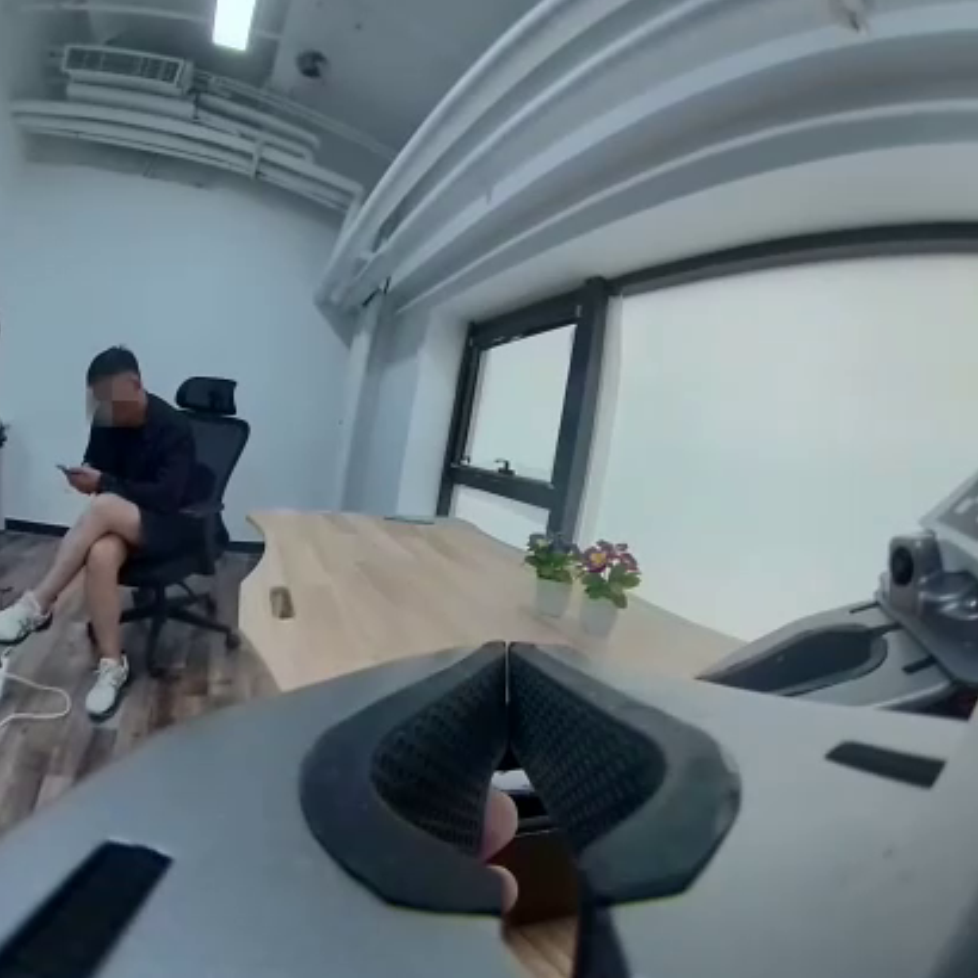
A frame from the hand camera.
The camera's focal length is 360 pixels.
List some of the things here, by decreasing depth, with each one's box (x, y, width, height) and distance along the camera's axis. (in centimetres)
- black office chair: [119, 377, 131, 298], 123.5 cm
- potted flower: [525, 534, 52, 84], 59.6 cm
- potted flower: [580, 541, 62, 96], 54.7 cm

